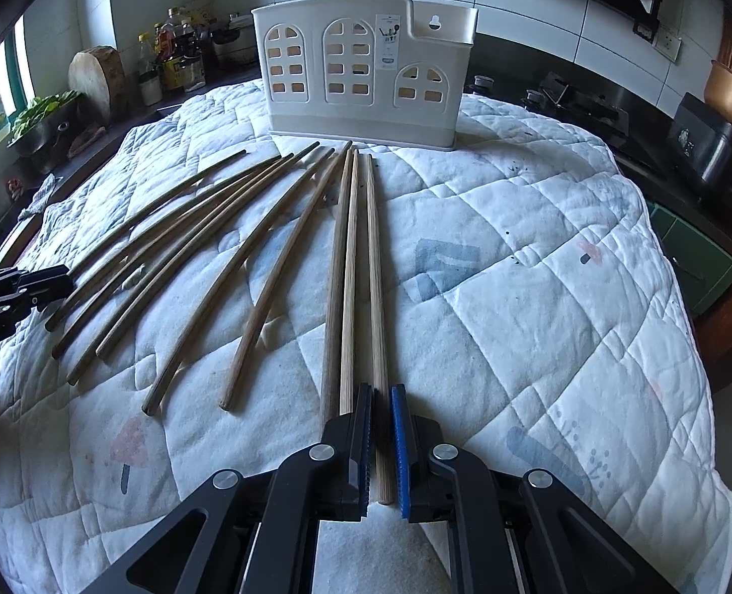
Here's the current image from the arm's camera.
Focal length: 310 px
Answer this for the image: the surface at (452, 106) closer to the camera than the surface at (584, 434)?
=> No.
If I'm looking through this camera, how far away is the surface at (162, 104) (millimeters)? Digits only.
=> 573
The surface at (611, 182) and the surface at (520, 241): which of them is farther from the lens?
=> surface at (611, 182)
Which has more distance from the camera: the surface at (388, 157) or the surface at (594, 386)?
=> surface at (388, 157)
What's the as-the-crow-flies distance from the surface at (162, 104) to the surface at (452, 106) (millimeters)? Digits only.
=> 794
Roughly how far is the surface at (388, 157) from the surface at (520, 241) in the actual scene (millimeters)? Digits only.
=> 131
